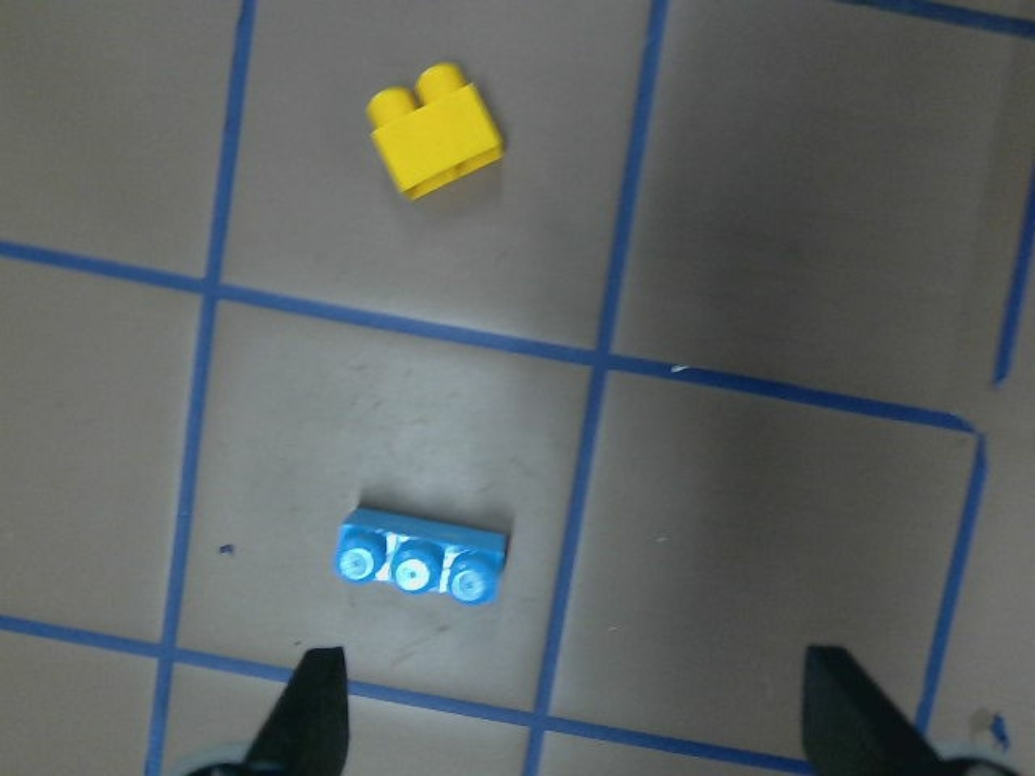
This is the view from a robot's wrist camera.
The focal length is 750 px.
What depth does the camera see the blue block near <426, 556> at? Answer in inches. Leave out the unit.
16.7
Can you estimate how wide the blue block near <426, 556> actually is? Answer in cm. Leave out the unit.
4.4
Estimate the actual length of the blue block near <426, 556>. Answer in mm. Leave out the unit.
94
